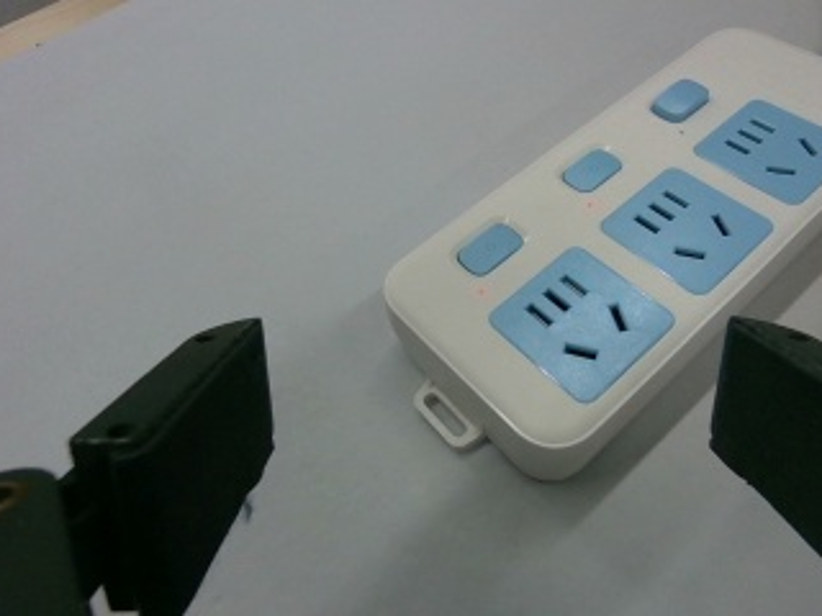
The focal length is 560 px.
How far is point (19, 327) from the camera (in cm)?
19.6
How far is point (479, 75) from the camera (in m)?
0.248
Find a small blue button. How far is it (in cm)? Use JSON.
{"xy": [497, 242], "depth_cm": 15.9}
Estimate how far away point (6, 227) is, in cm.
22.6
